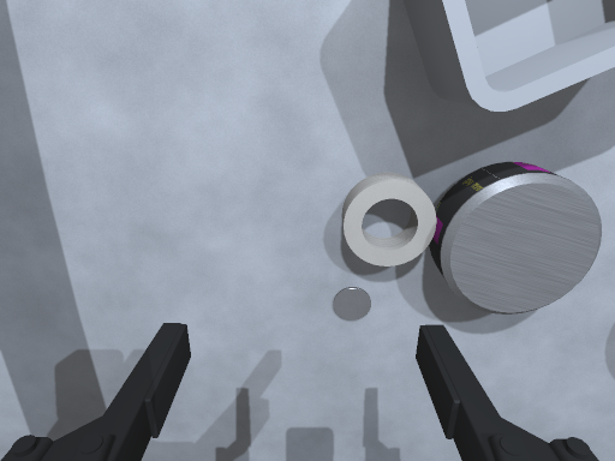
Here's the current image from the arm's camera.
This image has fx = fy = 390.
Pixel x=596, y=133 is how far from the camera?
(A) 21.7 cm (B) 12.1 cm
(A)

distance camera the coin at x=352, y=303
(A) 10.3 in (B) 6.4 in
(A)

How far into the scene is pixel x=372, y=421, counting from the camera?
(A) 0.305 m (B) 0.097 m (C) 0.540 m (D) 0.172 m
(A)

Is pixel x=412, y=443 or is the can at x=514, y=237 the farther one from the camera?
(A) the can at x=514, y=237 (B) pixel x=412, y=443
(B)

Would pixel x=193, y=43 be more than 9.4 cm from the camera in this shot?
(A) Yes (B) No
(A)

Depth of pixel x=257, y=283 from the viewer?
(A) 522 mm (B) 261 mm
(B)

